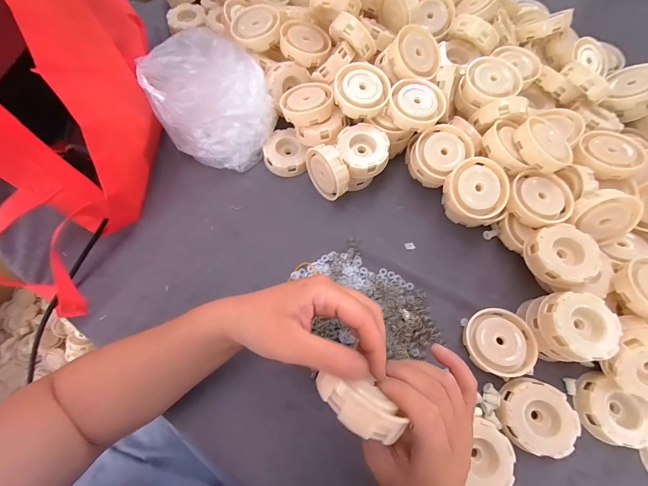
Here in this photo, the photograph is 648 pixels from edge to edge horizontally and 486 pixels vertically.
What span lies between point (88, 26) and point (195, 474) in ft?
1.739

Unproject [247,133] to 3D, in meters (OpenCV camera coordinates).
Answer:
(-0.102, -0.144, 0.376)

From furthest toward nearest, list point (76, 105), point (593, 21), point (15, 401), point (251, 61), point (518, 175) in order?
point (593, 21) > point (251, 61) > point (518, 175) > point (76, 105) > point (15, 401)

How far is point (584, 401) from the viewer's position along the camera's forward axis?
11.59 inches

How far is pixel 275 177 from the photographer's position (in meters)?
0.393

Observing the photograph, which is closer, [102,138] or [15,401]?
[15,401]

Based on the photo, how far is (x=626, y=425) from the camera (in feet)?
0.931

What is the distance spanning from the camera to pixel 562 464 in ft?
0.929

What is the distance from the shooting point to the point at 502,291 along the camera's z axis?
0.349 metres

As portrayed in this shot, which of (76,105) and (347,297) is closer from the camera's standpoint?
(347,297)

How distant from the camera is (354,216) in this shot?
371 millimetres

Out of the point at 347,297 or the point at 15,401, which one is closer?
the point at 347,297

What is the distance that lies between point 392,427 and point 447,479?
0.045 meters

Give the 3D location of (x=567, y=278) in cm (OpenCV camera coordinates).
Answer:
(24.7, 3.6, 28.8)

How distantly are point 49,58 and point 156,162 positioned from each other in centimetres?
15.2

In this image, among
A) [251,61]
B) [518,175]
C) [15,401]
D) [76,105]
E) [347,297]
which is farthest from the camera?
[251,61]

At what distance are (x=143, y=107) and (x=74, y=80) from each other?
3.31 inches

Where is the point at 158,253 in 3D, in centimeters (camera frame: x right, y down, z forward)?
(-20.2, 1.2, 34.7)

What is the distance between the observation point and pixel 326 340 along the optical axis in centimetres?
20.3

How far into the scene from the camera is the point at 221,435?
293 mm

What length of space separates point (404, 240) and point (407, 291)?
0.217 feet

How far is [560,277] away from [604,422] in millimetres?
148

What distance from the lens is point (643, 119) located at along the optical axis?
1.313 ft
